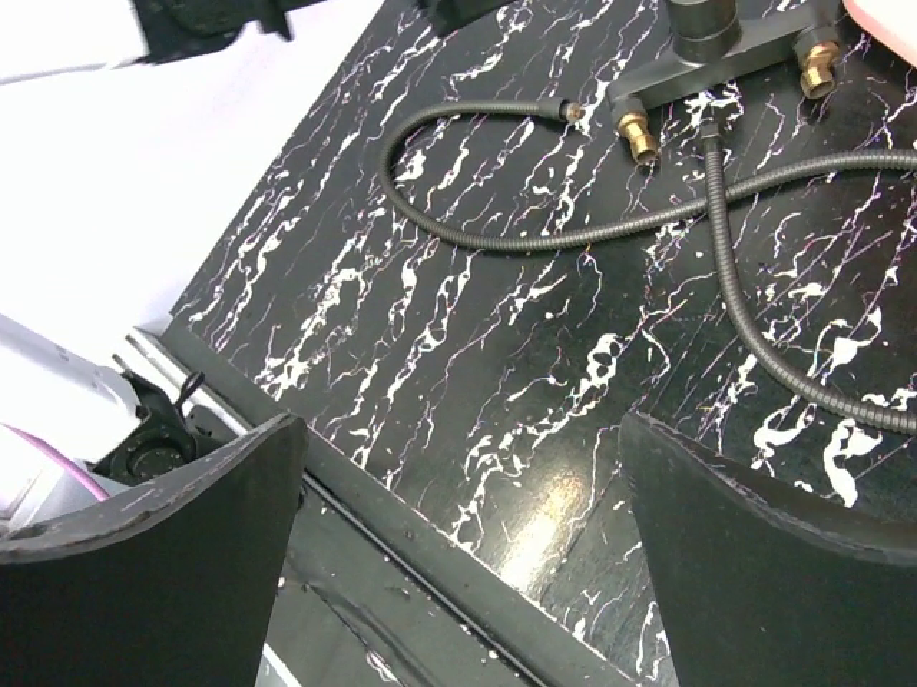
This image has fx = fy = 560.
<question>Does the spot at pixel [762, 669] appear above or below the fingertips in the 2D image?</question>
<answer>Below</answer>
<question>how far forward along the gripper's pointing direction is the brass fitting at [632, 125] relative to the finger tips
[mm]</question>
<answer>Approx. 369 mm</answer>
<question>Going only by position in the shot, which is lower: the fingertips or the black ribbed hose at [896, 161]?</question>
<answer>The fingertips</answer>
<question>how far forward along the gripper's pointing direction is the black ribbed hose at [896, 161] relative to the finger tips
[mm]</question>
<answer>Approx. 267 mm</answer>
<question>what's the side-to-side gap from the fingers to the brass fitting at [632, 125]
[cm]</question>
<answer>14.6 cm right</answer>
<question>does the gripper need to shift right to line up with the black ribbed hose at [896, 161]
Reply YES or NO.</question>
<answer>YES</answer>
